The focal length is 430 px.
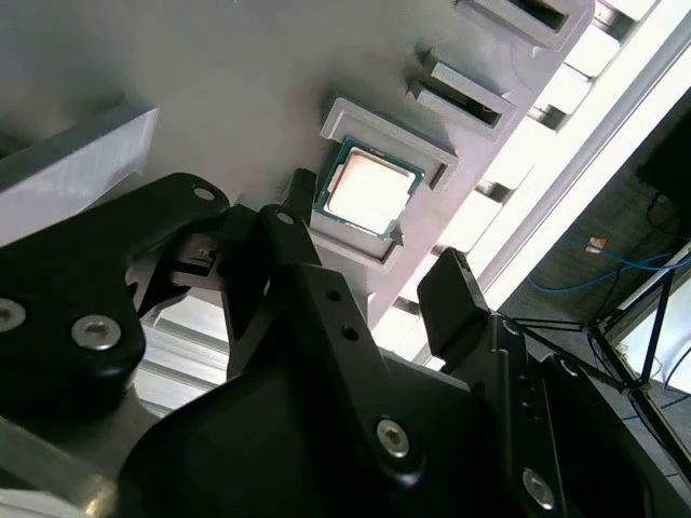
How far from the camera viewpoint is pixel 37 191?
0.403 ft

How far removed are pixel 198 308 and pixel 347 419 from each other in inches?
7.95

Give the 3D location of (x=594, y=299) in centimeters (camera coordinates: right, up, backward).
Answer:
(74.6, -12.8, -126.5)

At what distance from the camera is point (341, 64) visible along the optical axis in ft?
0.560

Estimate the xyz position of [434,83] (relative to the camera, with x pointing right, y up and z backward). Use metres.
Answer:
(0.036, 0.069, -0.169)

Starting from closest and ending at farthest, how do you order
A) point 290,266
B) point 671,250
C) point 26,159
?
point 290,266 < point 26,159 < point 671,250

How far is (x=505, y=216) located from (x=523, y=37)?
0.276ft

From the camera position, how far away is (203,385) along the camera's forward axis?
0.286 m

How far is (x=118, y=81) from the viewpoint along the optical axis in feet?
0.581

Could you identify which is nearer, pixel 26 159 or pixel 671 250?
pixel 26 159

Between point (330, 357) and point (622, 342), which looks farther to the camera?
point (622, 342)

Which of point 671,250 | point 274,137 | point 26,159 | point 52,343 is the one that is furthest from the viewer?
point 671,250

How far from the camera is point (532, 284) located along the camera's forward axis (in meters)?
1.249

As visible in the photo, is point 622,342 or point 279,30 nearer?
point 279,30

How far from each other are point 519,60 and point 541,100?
0.024 m

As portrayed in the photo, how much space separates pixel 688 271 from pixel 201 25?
127.2 cm

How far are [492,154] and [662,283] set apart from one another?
1.105 meters

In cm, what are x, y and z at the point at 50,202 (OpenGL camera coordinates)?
(-9.2, 1.7, -13.3)

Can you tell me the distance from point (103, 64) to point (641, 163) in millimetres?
1200

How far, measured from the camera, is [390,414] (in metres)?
0.068

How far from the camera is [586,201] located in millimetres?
205

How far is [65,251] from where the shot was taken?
73 millimetres

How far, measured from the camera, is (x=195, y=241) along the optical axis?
0.099m
